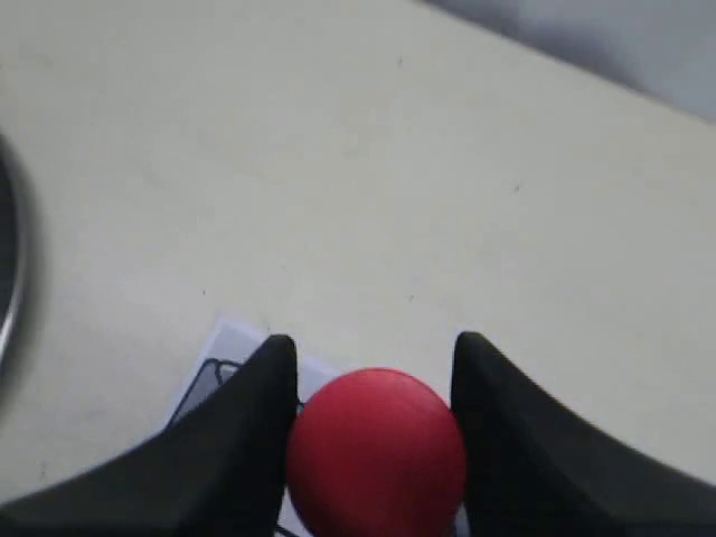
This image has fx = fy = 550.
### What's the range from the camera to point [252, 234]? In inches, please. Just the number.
11.0

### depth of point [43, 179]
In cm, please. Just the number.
28.2

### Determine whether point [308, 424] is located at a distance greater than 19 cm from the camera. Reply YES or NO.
NO.

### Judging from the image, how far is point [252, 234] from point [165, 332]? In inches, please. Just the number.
2.5

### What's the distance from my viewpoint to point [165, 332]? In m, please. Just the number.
0.259

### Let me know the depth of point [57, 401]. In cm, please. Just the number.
24.5

